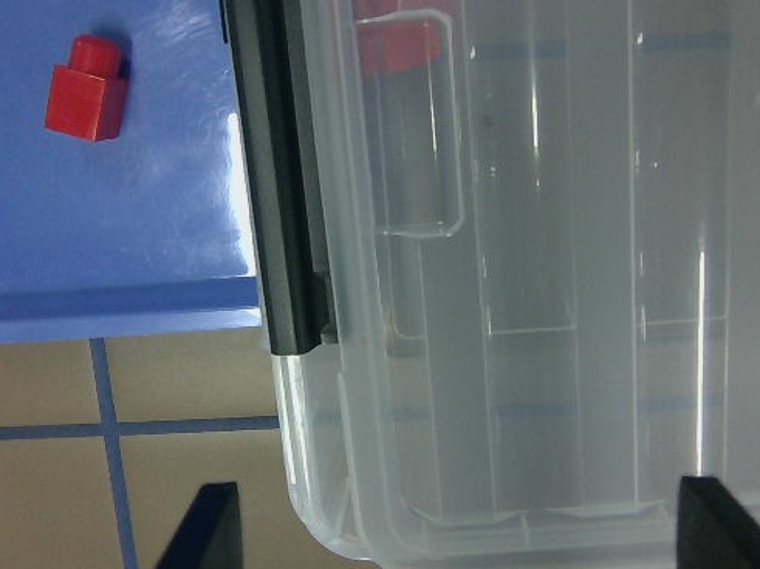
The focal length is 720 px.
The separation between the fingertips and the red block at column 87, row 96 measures 34.1 centimetres.
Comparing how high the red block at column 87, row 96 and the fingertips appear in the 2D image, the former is higher.
